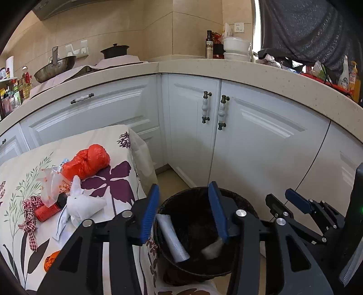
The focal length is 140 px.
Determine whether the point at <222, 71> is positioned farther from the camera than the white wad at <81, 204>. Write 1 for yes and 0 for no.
1

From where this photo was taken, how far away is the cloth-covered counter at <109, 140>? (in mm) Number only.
297

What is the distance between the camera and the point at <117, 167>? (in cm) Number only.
22.3

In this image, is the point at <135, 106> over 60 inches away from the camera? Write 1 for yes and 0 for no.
0

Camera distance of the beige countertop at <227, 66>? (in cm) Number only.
31.5

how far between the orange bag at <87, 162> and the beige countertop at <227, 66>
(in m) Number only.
0.395

